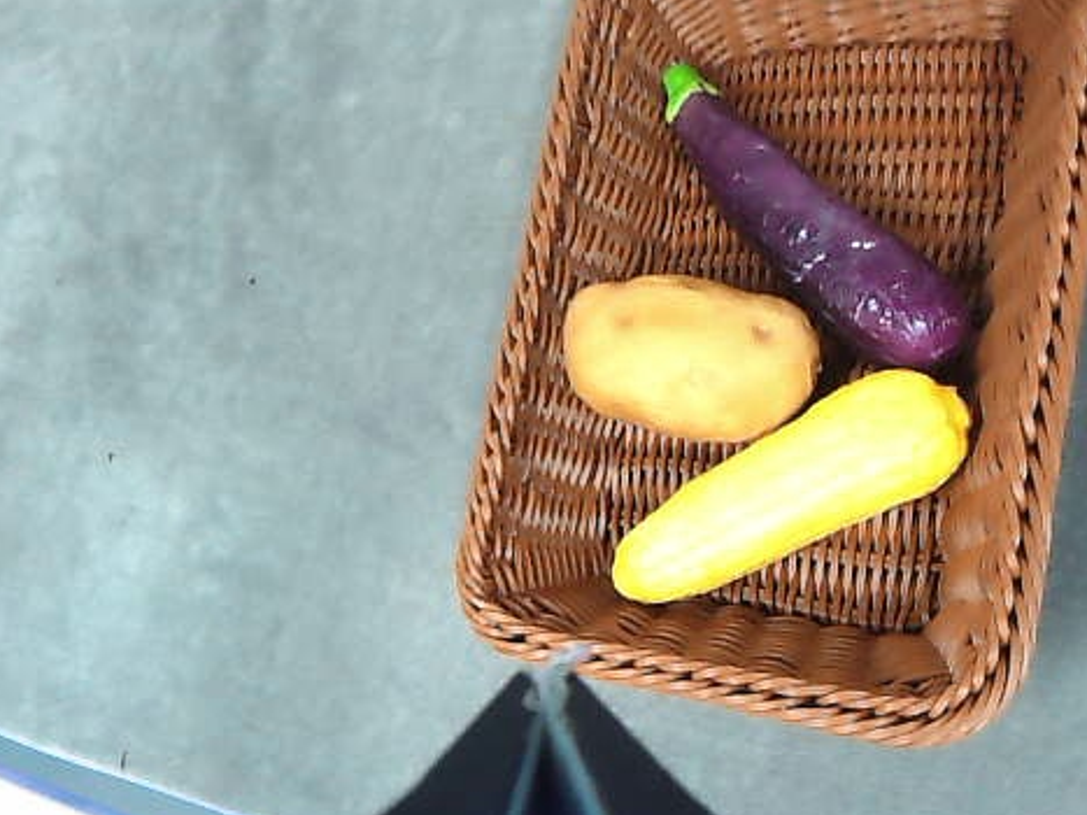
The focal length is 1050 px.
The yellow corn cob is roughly 3.8 centimeters across.
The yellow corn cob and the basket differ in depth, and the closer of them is the yellow corn cob.
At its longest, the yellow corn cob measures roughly 12.8 centimeters.
